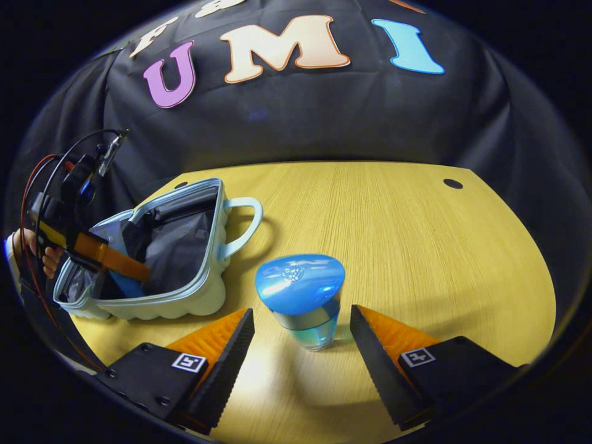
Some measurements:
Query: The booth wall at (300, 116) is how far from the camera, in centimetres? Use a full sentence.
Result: The distance from the camera to the booth wall at (300, 116) is 51 centimetres.
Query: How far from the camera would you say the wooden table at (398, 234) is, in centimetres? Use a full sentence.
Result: From the viewpoint of this photo, the wooden table at (398, 234) is 28 centimetres away.
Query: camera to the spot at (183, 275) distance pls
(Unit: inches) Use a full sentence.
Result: Relative to the camera, the spot at (183, 275) sits at a depth of 10 inches.
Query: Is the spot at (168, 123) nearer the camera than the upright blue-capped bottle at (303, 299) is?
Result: no
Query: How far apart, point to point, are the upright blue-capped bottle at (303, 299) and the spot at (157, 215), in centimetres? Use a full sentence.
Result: The estimated distance from the spot at (157, 215) to the upright blue-capped bottle at (303, 299) is 46 centimetres.
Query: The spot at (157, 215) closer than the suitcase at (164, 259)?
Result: no
